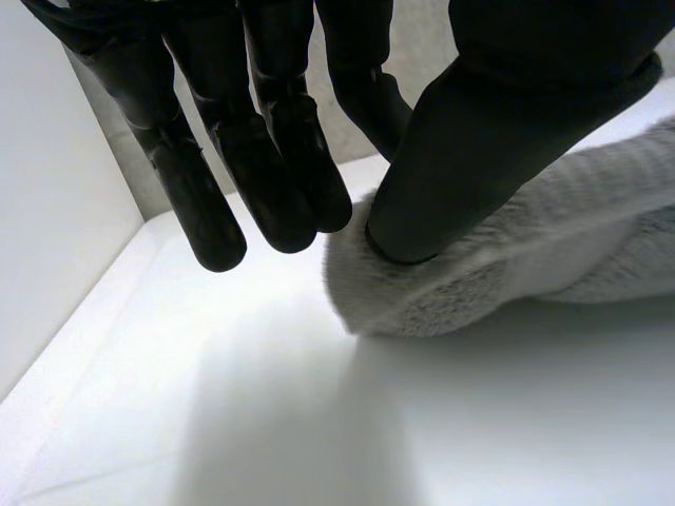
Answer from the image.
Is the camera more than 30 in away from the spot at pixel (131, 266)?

Nope

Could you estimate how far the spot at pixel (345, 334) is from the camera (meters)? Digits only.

0.294

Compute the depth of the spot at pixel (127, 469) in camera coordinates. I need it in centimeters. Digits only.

24.0

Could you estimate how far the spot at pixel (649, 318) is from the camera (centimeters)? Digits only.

24.8

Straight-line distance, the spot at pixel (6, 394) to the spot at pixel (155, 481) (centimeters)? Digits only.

19.6

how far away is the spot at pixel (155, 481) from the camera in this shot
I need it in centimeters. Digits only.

22.8

